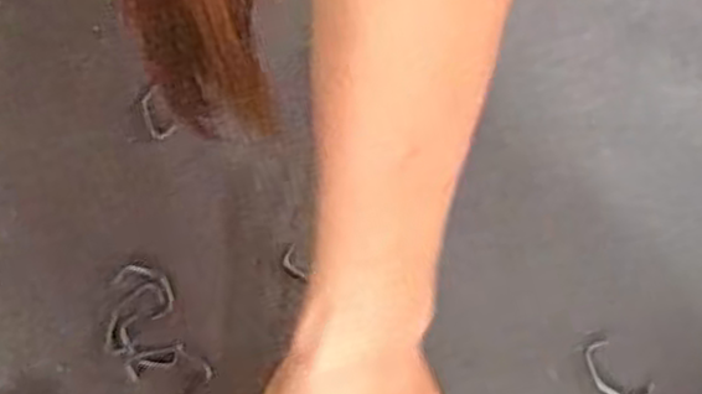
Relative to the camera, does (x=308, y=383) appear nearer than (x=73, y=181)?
Yes

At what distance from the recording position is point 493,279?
1.445 ft

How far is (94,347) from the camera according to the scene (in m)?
0.428

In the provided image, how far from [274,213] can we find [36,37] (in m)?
0.156

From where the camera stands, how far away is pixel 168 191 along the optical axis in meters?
0.452

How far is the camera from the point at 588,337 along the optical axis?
435mm

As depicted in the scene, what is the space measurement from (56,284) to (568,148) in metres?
0.254

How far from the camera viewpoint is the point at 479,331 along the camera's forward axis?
436 millimetres

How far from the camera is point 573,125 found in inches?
17.97

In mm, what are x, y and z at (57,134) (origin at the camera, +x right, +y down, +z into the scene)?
(-145, -30, 462)

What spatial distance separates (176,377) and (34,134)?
5.59 inches

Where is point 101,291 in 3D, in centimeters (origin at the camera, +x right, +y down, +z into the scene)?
(-11.8, 4.5, 43.6)

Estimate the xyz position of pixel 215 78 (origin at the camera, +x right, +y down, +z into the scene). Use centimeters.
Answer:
(-5.5, -4.7, 38.0)

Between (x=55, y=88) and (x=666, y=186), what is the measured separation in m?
0.307

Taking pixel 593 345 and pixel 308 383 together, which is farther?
pixel 593 345

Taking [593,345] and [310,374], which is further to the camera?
[593,345]

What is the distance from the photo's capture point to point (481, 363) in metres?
0.432

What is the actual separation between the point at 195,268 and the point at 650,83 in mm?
248

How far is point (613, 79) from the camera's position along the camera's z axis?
1.556ft

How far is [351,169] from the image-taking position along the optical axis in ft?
0.992

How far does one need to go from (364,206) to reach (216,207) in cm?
16.4
